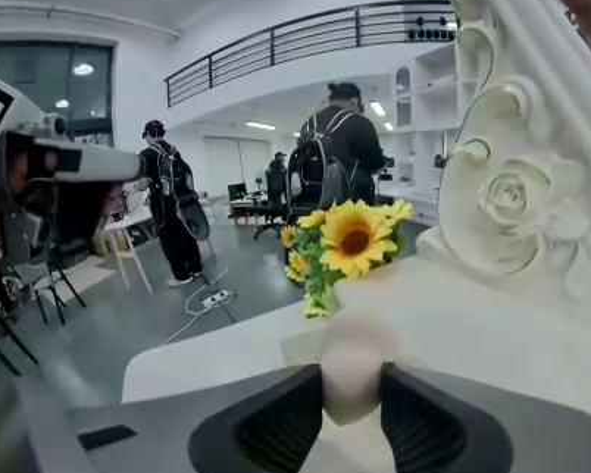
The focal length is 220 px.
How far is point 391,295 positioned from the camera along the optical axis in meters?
0.196

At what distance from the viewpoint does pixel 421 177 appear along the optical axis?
1.694 meters

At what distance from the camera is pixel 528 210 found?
4.40 inches

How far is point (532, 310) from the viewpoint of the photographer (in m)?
0.120

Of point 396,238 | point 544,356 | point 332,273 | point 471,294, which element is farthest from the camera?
point 396,238

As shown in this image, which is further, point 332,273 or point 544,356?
point 332,273

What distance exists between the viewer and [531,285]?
12.4 centimetres

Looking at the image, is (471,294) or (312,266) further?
(312,266)

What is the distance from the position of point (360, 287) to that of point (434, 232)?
0.117m

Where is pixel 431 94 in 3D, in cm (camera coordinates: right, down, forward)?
(99.3, -115.8, 139.3)

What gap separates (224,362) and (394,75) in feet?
7.642

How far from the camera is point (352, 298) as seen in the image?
20.5cm

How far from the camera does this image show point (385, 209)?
0.315 meters

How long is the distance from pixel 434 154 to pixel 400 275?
1.923 m

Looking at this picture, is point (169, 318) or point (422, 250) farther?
point (169, 318)

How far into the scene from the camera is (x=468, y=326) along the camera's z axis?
5.26 inches

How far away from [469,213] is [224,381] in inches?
12.96

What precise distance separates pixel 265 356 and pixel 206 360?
0.081 metres

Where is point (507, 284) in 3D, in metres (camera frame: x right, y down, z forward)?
(0.198, 0.043, 0.147)

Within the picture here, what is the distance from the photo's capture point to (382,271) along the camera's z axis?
246 millimetres

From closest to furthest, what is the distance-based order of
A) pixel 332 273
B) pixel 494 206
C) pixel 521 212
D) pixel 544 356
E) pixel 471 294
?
1. pixel 544 356
2. pixel 521 212
3. pixel 494 206
4. pixel 471 294
5. pixel 332 273

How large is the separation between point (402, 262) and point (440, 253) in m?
0.051

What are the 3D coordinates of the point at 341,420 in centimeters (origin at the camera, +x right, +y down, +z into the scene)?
(1.9, 9.3, 8.9)
